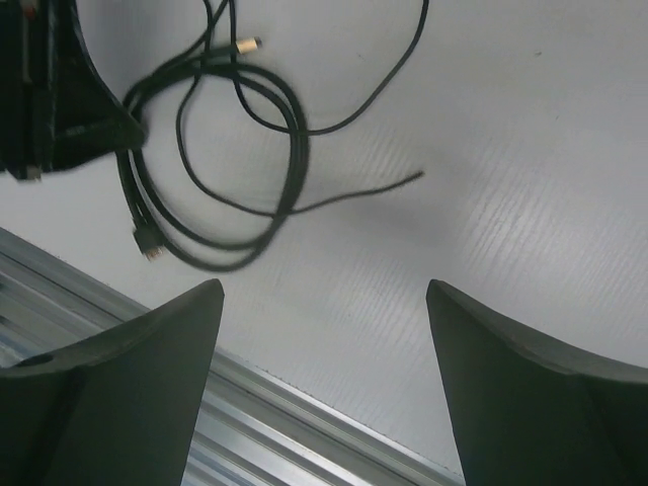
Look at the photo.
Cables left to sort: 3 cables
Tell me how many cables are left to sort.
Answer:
3 cables
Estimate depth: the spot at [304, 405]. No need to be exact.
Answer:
~11 in.
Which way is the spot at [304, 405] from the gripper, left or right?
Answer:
Left.
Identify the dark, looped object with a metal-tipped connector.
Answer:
It is a coiled cable with a plug on its end.
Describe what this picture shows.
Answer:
A gripper's two dark fingers are over a pale surface with a coiled black cable and a thinner dark cord on it, beside a ridged metal edge.
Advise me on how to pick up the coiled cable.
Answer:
Grip several loops of the coil together and lift gently, so that it doesn't unravel or snag on the thinner cord.
